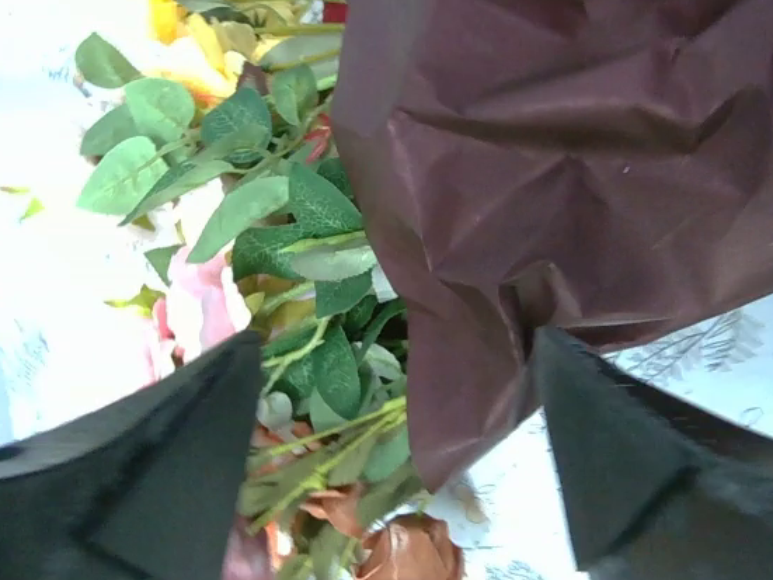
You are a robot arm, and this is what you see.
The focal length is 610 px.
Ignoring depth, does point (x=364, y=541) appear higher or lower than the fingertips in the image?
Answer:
Lower
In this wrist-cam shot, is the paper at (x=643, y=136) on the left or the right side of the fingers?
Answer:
Right
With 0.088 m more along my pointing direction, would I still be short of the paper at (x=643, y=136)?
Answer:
No
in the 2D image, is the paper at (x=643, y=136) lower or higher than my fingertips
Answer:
Higher
